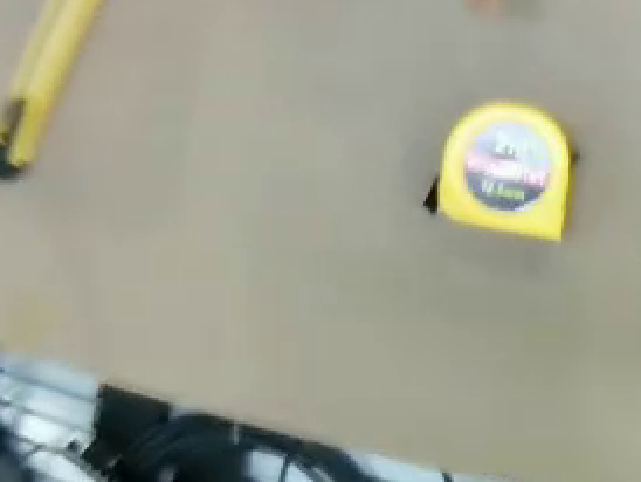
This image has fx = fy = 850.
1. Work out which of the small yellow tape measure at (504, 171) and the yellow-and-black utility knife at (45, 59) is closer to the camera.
The small yellow tape measure
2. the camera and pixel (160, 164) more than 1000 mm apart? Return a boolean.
False
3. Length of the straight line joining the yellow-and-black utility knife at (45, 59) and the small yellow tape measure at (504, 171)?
263 mm
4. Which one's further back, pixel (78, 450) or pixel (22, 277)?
Pixel (78, 450)
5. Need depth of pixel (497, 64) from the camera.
389 mm
